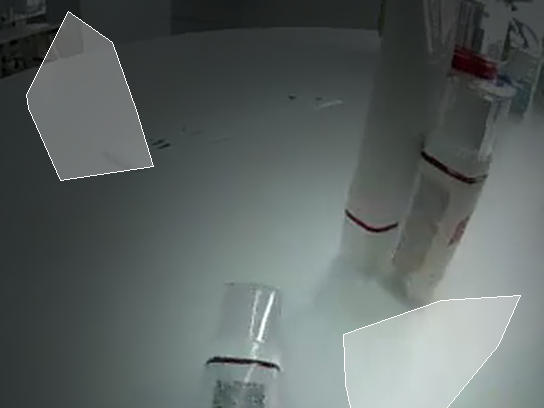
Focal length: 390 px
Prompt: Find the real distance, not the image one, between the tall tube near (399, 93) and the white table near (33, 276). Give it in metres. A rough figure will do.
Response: 0.21 metres.

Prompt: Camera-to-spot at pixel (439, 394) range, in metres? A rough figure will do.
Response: 0.15 metres.

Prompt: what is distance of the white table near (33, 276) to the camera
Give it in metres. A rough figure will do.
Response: 0.19 metres.

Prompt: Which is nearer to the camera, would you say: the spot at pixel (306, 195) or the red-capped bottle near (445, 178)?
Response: The red-capped bottle near (445, 178).

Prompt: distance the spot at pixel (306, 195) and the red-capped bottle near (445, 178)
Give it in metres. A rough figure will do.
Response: 0.13 metres.

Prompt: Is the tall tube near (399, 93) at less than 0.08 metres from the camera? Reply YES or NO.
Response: NO.

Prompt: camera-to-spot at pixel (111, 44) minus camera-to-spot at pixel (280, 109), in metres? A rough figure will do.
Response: 1.80 metres.

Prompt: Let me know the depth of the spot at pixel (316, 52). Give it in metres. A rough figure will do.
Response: 0.80 metres.

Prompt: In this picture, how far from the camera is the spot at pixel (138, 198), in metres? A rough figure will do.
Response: 0.26 metres.

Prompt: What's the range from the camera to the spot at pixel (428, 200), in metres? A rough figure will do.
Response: 0.16 metres.

